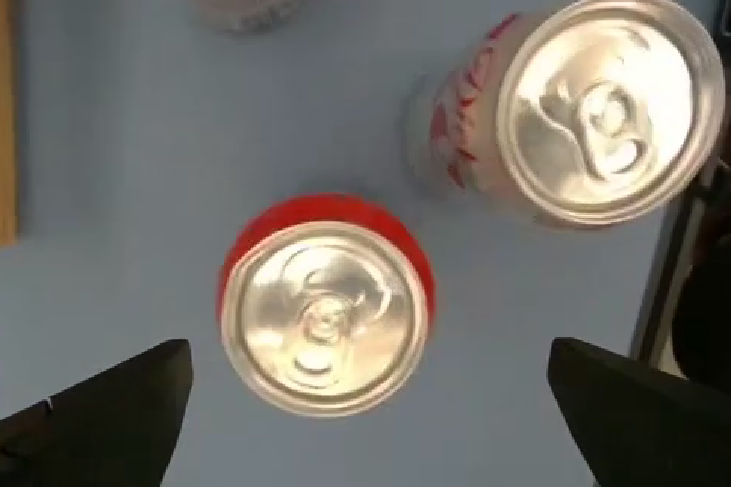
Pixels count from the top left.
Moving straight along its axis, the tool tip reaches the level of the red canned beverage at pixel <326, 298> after 3.1 cm.
